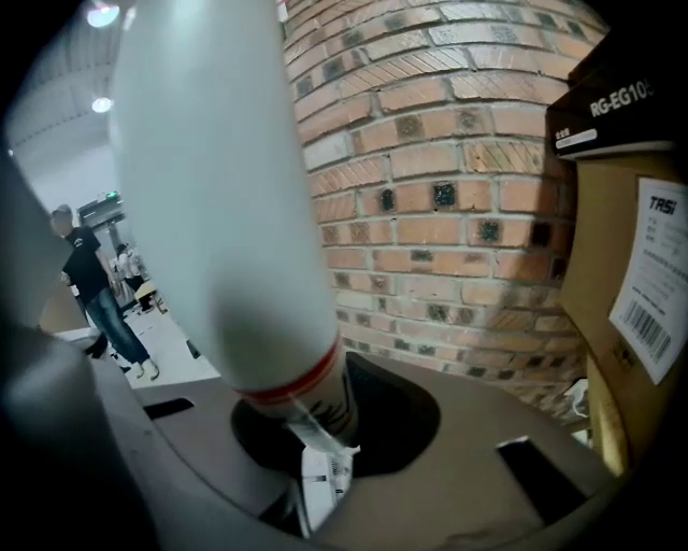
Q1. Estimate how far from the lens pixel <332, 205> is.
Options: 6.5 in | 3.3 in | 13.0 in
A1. 13.0 in

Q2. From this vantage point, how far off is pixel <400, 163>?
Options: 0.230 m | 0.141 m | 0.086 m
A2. 0.230 m

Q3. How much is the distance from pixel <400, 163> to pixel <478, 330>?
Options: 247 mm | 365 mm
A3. 365 mm

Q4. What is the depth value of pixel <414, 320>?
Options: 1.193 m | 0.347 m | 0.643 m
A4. 0.347 m

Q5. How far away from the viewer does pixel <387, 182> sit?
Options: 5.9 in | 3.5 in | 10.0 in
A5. 10.0 in

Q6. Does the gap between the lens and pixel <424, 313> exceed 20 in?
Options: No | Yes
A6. No

